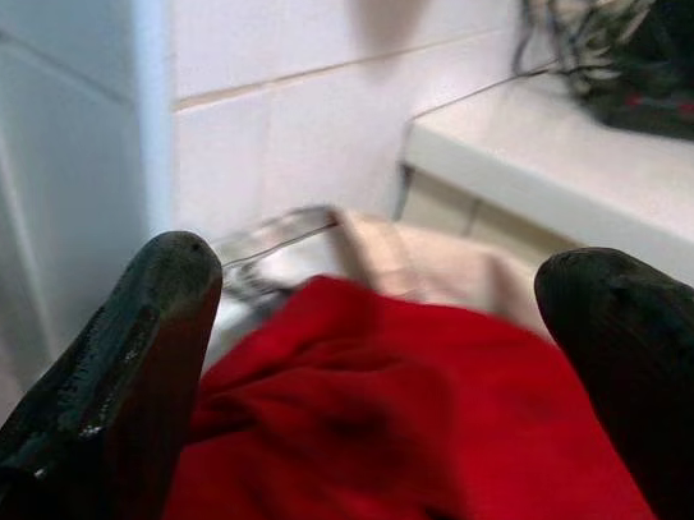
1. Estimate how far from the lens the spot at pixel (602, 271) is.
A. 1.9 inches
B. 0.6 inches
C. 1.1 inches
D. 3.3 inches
D
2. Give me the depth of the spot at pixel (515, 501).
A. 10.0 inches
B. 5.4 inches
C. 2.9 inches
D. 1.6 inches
B
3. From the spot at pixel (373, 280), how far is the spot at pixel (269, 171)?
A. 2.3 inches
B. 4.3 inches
B
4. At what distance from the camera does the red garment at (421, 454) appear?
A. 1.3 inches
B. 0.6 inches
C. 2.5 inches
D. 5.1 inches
D
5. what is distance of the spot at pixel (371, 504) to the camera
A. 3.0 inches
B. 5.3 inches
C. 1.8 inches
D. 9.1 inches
B
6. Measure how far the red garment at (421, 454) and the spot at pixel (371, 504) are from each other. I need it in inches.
0.7 inches
